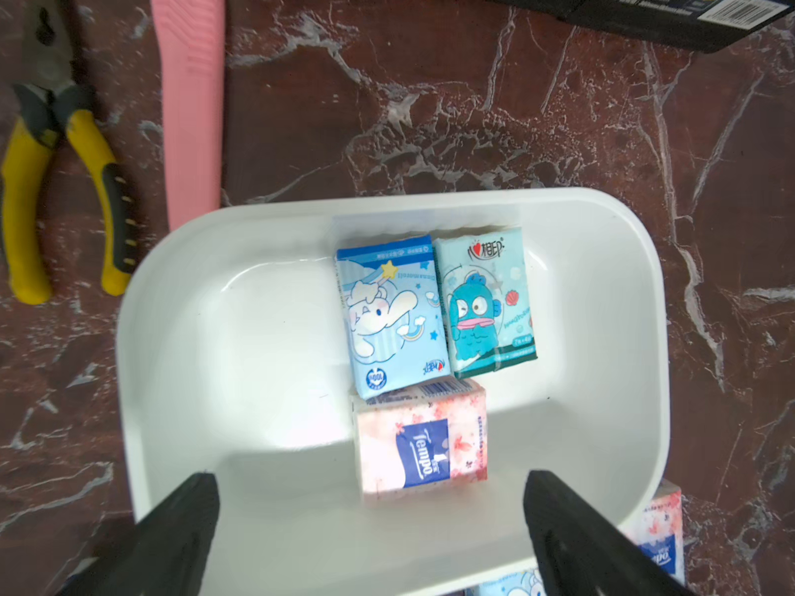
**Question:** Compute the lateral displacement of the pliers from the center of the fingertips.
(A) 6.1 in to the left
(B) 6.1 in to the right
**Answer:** (A)

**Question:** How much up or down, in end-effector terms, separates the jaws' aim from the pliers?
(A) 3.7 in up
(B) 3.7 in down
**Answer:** (A)

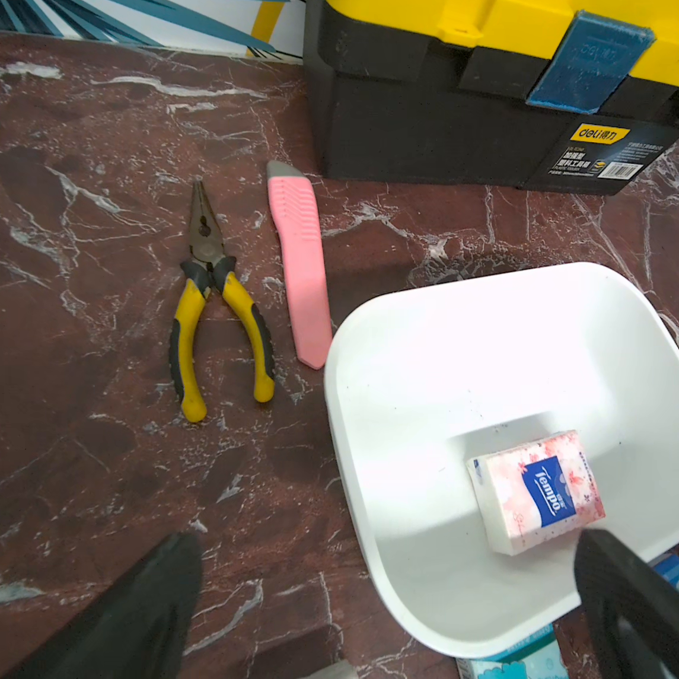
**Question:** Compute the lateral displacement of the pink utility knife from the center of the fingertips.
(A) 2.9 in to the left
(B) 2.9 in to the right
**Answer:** (A)

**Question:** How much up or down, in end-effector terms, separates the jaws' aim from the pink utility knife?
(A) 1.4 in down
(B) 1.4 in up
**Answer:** (B)

